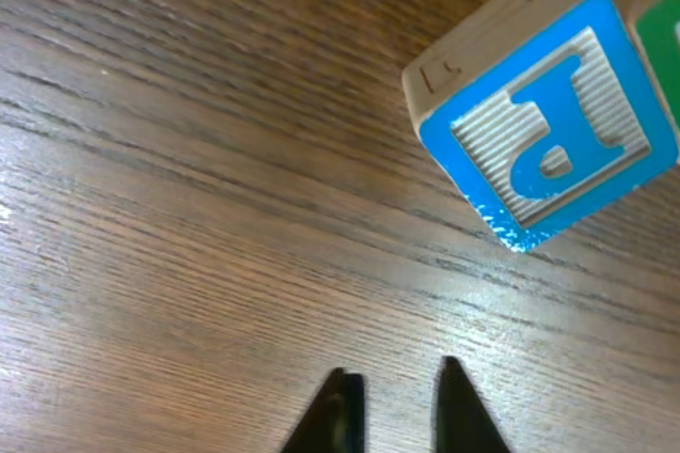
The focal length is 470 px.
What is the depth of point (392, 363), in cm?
13.7
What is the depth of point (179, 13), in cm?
8.6
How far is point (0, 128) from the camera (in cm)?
9.7
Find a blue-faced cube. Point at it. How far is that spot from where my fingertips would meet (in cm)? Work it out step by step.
Where the fingertips would meet: pixel (376, 392), depth ≈ 9.5 cm
Blue-faced cube: pixel (542, 124), depth ≈ 6.7 cm
Forward = object depth - fingertip depth = 6.7 - 9.5 = -2.8 cm
Right of the fingertips ≈ 2.4 cm
Down from the fingertips ≈ -4.8 cm
Straight-line distance = √(forward² + right² + down²) = √((-2.8)² + 2.4² + (-4.8)²) = 6.1 cm
